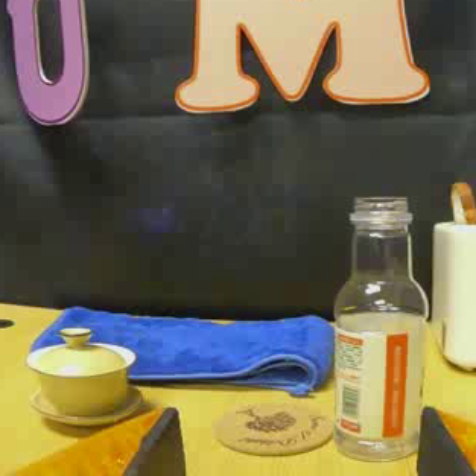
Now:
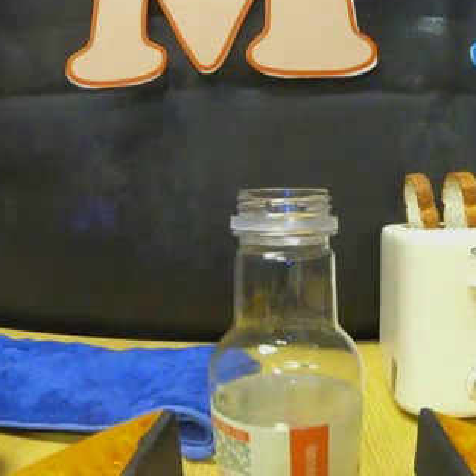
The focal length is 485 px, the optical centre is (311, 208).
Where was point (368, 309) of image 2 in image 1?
[426, 281]
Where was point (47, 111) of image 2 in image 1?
[155, 130]
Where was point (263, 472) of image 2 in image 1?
[370, 366]
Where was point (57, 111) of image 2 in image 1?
[163, 130]
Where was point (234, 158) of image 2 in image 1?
[316, 170]
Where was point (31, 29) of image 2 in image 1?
[135, 59]
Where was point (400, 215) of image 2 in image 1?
[449, 214]
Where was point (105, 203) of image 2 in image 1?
[208, 205]
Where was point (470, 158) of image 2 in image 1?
out of view
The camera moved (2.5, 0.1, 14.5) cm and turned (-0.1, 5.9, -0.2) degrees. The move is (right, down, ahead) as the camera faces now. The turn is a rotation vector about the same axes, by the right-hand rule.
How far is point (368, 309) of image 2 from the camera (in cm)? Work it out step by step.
In image 1: (426, 281)
Lens distortion: too large to triangulate
Depth ≈ 59.6 cm
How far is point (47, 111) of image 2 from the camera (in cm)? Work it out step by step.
In image 1: (155, 130)
Lens distortion: too large to triangulate
Depth ≈ 56.9 cm
